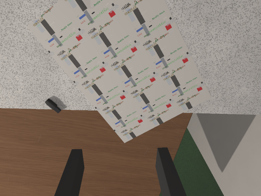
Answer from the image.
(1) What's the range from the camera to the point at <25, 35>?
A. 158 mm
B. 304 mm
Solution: B.
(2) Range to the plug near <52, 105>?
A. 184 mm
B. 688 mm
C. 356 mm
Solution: C.
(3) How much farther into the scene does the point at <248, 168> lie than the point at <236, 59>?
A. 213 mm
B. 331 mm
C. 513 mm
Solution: B.
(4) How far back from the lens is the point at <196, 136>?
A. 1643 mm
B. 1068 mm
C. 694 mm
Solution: B.
